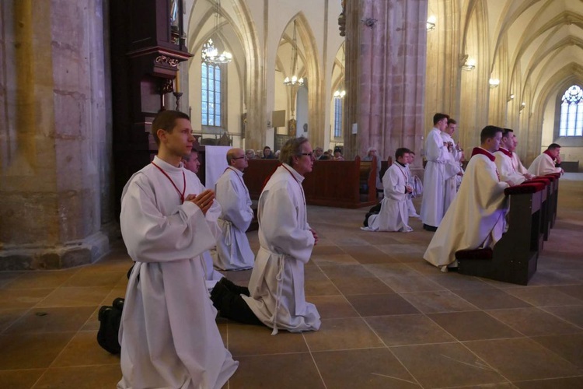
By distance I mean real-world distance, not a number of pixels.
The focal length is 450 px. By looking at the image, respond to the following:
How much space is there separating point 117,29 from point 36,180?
8.59 feet

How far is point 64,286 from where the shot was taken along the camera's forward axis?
444 cm

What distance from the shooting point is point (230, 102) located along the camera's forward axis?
30547 mm

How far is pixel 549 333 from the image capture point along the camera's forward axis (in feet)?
11.3

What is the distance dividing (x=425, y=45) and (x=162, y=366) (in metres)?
12.8

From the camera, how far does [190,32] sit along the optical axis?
2584 centimetres

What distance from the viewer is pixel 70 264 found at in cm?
512

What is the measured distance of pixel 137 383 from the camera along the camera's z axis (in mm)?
2445

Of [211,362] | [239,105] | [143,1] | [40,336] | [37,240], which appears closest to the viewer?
[211,362]

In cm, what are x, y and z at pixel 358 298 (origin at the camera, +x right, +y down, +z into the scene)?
(64, 98, 425)

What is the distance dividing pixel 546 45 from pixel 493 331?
3705 centimetres

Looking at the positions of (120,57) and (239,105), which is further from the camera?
(239,105)

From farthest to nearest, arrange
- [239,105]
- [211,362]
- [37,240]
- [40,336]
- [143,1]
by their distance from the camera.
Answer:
[239,105] > [143,1] > [37,240] > [40,336] > [211,362]

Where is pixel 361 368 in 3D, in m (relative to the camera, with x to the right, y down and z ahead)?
(0.44, 1.11, 2.87)

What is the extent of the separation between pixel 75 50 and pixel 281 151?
3231 millimetres

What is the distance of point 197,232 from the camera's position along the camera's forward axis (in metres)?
2.39

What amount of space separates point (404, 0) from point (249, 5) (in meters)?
11.4

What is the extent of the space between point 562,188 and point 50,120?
64.2 ft

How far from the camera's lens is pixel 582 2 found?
90.6 ft

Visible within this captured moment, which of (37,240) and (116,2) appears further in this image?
(116,2)

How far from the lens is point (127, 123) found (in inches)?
253

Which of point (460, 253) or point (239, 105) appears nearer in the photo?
point (460, 253)

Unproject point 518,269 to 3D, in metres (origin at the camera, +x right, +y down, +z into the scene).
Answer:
(2.40, 0.79, 4.73)
